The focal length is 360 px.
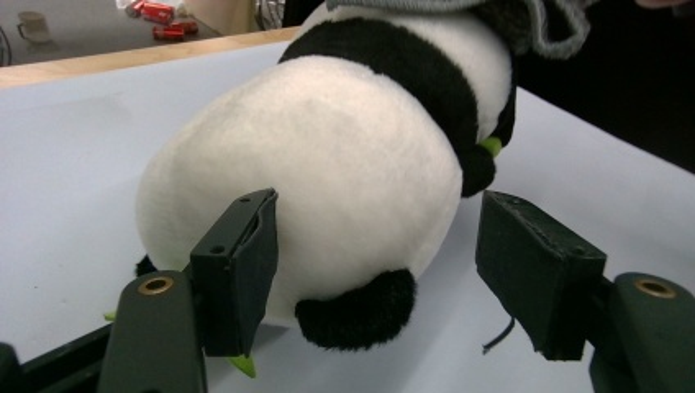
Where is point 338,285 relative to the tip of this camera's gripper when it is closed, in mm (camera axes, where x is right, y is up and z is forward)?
(-13, -25, 18)

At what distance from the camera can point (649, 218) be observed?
0.341 metres

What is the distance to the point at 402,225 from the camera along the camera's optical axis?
0.433ft

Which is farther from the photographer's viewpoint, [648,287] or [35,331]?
[35,331]

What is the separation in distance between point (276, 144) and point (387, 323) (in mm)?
74

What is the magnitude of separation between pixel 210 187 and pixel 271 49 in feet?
1.056

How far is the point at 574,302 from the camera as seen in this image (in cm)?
6.7

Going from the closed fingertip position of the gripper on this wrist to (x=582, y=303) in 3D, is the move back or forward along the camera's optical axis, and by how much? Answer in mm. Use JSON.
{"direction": "back", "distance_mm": 47}

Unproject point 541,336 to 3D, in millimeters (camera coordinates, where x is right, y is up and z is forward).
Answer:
(39, -28, 71)

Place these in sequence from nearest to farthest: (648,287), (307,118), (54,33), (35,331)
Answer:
1. (648,287)
2. (307,118)
3. (35,331)
4. (54,33)

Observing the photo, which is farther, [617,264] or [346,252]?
[617,264]

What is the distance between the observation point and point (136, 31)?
66.70 inches

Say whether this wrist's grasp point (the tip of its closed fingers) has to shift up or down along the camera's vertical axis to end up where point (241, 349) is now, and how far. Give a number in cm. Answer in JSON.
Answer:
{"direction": "down", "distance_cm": 2.4}

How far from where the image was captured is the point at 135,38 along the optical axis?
1650mm

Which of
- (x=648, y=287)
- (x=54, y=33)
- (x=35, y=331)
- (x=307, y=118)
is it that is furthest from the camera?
(x=54, y=33)

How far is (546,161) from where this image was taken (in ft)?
1.222

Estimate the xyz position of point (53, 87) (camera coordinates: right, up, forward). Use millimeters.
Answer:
(-221, 82, 264)

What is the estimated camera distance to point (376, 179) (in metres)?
0.127

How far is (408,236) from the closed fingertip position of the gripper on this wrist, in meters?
0.026

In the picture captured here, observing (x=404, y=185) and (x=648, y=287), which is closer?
(x=648, y=287)

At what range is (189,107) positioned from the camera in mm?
289

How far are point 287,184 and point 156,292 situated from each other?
2.53 inches

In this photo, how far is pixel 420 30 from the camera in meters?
0.167

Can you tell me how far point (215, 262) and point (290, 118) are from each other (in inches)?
2.83

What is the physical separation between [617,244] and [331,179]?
0.294 meters

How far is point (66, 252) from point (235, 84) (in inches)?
8.06

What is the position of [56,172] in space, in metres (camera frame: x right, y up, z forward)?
(-0.175, 0.014, 0.211)
